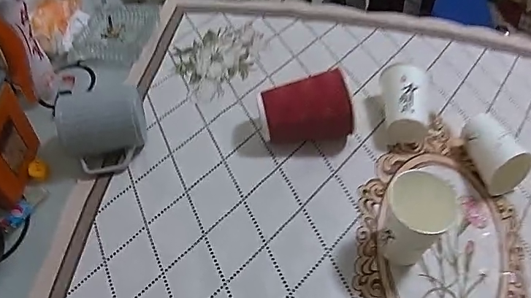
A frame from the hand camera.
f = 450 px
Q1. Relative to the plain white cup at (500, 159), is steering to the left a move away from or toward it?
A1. away from

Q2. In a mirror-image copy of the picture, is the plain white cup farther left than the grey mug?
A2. yes

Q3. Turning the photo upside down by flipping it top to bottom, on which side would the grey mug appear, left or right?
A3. left

